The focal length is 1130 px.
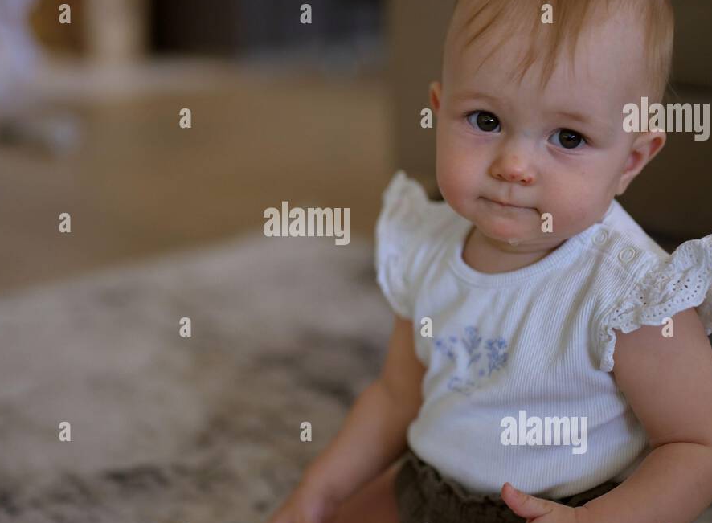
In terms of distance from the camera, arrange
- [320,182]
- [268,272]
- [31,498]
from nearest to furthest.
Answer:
[31,498] < [268,272] < [320,182]

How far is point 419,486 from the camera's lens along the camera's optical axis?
0.83 m

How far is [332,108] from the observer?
2.99m

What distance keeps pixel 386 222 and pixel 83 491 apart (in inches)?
15.5

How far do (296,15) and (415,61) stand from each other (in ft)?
7.69

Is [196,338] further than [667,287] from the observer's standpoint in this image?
Yes

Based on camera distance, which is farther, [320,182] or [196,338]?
[320,182]

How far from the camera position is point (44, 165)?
233cm

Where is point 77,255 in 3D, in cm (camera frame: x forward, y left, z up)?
(175, 44, 1)

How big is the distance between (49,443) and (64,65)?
8.62 ft

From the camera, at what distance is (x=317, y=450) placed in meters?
1.11

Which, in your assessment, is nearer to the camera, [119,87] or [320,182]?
[320,182]

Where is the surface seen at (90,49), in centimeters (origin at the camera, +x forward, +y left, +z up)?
(368, 87, 70)

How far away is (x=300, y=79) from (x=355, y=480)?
2623 millimetres

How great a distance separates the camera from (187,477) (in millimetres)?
1056

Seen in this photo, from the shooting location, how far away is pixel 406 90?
1.55m

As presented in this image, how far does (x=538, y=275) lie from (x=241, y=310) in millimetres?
786

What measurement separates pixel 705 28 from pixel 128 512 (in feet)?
2.61

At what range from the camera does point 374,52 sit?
149 inches

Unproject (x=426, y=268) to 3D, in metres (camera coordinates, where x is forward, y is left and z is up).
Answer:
(0.84, -0.05, -0.01)

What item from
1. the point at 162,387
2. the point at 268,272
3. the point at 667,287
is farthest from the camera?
the point at 268,272

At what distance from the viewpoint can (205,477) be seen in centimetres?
106

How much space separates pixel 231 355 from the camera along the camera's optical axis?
1345 millimetres
